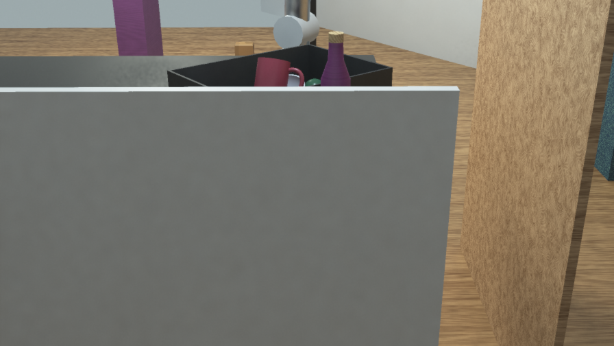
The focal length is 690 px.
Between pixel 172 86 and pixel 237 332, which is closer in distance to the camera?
pixel 237 332

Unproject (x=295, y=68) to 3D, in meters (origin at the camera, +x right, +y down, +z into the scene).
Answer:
(-0.024, -0.224, 1.489)

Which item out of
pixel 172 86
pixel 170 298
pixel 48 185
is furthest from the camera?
pixel 172 86

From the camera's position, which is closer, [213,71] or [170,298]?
[170,298]

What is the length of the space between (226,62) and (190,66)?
96 mm

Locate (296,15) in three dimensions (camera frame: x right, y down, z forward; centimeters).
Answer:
(-3.0, -44.6, 195.5)

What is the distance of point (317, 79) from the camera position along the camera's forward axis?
1.673 m

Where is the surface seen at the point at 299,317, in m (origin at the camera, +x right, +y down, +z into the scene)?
(-0.011, 0.220, 1.050)

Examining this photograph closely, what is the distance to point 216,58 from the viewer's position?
210.8 centimetres

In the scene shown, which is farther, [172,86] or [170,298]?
[172,86]

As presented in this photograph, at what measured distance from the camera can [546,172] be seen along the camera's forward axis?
150.4cm

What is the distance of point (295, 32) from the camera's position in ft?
6.414

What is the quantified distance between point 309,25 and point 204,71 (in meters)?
0.506

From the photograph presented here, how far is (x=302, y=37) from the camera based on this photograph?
1.950 meters

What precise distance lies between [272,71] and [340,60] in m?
0.180

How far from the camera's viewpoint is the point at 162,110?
3.022ft

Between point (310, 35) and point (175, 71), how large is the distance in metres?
0.582

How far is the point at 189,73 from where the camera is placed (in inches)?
61.17

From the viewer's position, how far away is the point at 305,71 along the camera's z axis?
176.2 cm

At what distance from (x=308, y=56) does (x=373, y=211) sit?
85.7 centimetres

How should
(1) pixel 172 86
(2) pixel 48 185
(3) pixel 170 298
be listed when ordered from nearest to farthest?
(2) pixel 48 185, (3) pixel 170 298, (1) pixel 172 86

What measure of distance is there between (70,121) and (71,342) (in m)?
0.365

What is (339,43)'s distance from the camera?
133.9 cm
